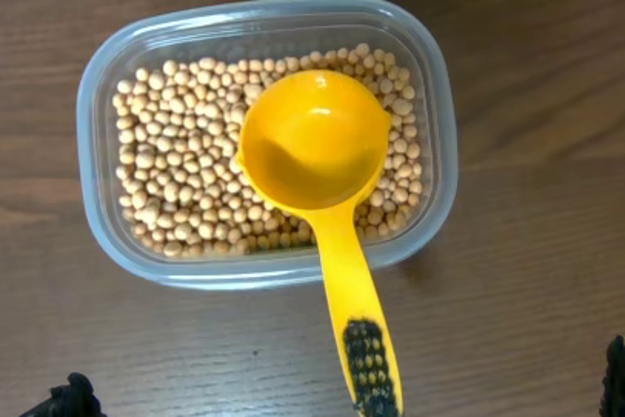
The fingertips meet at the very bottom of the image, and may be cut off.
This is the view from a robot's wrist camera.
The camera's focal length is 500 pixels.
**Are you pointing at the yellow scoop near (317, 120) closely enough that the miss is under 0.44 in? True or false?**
False

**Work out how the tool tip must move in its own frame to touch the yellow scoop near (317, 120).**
0.4 in left, 0.9 in up, 6.1 in forward

